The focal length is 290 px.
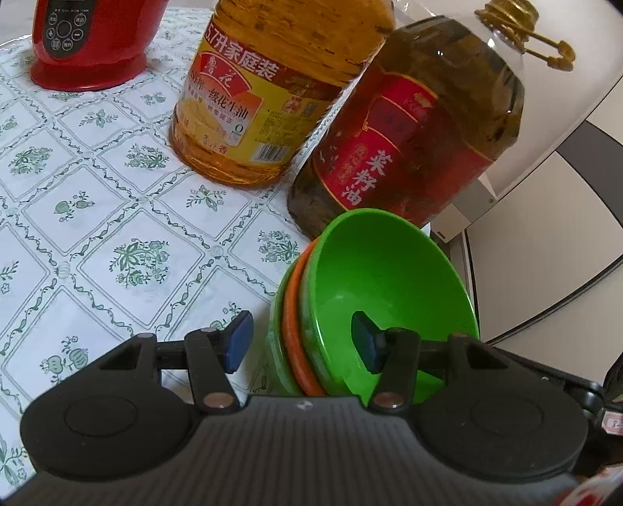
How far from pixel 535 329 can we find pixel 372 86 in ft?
3.73

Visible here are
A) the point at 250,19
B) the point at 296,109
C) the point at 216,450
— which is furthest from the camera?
the point at 296,109

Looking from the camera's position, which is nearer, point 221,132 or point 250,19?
point 250,19

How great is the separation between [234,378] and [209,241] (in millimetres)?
120

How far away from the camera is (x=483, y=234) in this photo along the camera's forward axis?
1.45 m

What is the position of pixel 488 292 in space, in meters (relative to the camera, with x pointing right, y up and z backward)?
(0.892, -0.223, -1.199)

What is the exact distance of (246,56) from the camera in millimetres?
206

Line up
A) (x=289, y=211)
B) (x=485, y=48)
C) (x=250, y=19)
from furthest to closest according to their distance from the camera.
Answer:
(x=289, y=211), (x=250, y=19), (x=485, y=48)

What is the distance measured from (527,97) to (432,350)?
1.76m

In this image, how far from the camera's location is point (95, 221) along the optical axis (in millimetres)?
197

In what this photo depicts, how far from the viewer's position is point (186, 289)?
215 mm

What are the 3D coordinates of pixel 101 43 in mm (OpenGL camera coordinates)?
(-249, 249, -221)

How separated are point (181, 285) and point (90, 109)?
257 mm

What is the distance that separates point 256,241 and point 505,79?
0.884ft

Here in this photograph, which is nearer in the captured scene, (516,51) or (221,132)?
(516,51)

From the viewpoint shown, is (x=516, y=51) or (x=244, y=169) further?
(x=244, y=169)

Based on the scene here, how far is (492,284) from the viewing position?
1.19 meters

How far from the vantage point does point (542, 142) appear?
1179 mm

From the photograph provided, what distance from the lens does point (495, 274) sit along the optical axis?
1210 millimetres

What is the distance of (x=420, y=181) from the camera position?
0.23 meters

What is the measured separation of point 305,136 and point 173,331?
9.16 inches

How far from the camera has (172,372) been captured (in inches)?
6.75

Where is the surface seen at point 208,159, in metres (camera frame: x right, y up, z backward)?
(-0.102, 0.092, -0.288)
